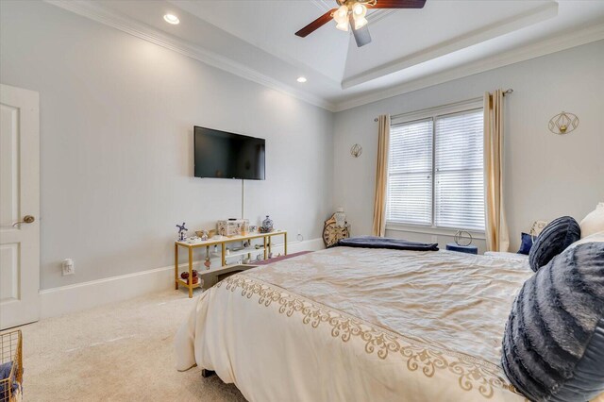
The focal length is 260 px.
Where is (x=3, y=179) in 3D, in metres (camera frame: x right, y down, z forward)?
(-2.47, -0.18, 2.18)

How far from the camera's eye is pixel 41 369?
5.64ft

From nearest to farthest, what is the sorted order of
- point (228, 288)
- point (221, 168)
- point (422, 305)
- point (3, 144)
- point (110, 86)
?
point (422, 305) < point (228, 288) < point (3, 144) < point (110, 86) < point (221, 168)

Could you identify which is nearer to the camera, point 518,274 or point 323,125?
point 518,274

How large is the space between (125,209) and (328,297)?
2.65 meters

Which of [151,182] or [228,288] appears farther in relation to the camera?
[151,182]

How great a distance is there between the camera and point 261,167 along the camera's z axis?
4.03 meters

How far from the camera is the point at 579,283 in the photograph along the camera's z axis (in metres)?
0.68

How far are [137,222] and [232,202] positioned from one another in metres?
1.22

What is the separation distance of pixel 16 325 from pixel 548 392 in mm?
3452

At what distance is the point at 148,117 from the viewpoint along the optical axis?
3.01m

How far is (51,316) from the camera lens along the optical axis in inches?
95.3

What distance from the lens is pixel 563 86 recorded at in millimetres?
3021

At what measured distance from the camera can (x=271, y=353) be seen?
1.16m

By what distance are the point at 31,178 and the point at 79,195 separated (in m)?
0.37

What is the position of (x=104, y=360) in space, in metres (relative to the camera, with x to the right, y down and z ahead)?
(-1.36, 1.10, 1.82)

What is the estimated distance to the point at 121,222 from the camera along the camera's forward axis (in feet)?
9.34

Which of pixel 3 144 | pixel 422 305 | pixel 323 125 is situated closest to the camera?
pixel 422 305

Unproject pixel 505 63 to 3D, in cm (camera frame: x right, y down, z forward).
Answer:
(260, -176, 338)

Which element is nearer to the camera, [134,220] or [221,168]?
[134,220]

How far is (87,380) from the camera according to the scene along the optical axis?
162cm

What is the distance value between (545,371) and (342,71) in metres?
4.38

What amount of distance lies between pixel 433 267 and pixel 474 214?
2384 mm
